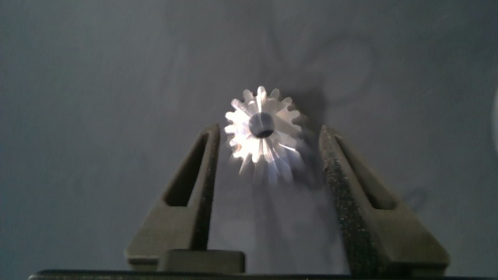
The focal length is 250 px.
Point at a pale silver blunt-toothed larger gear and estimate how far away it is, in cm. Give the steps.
Location: (261, 131)
Edges: (228, 136), (300, 133)
Size in the image = sqrt((300 - 228)^2 + (136 - 133)^2) = 72 px
Actual size: about 4.8 cm
Distance = focal length * actual size / size in the image = 250 * 4.8 / 72 = 16.7 cm
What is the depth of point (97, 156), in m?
0.217
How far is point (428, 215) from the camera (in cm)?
19.3
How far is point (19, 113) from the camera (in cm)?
22.1
